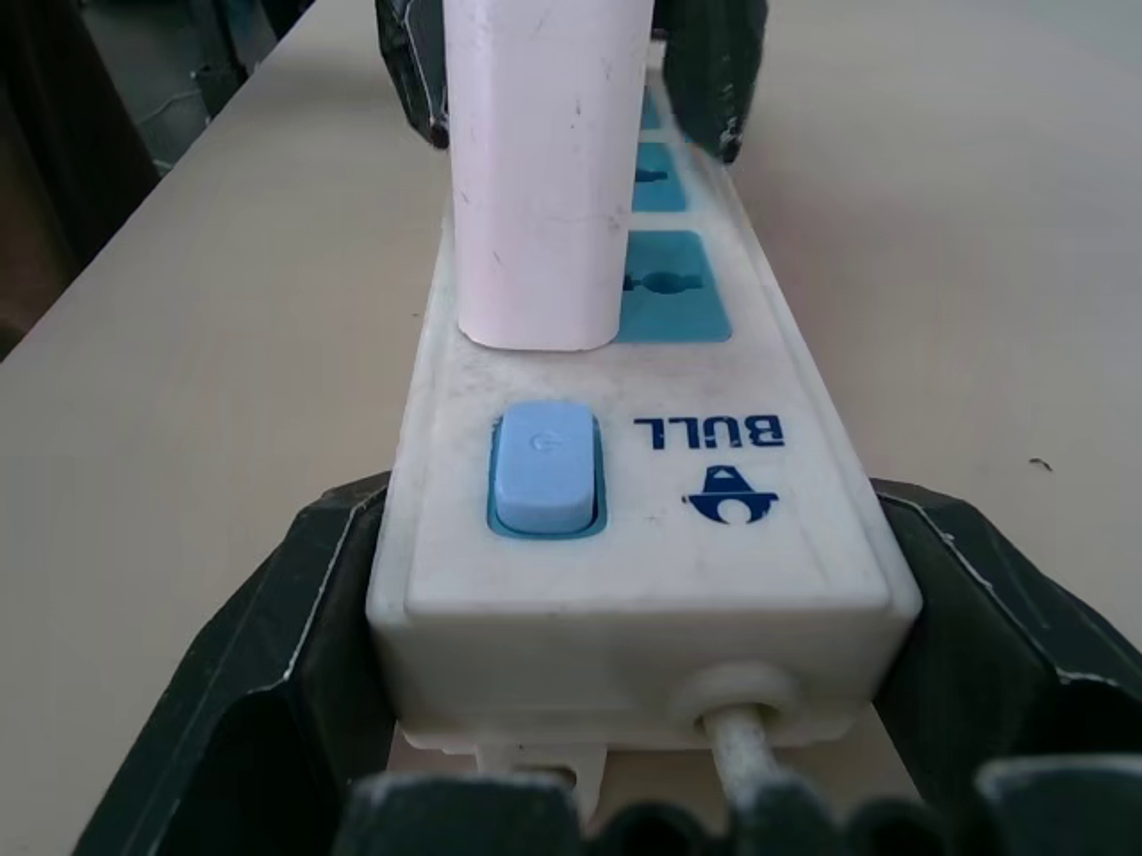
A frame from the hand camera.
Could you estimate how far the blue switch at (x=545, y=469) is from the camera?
The depth is 7.4cm.
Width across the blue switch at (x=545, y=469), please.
My estimate is 1.2cm.
